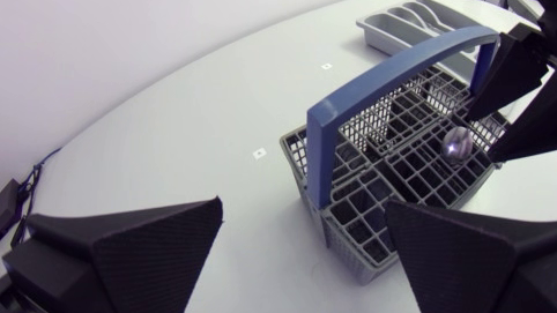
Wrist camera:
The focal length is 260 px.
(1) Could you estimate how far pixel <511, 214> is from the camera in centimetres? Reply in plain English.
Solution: That's 24.4 cm.
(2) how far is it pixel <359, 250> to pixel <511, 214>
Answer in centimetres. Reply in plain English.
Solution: roughly 26.7 cm
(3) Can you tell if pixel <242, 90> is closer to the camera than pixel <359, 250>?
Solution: No.
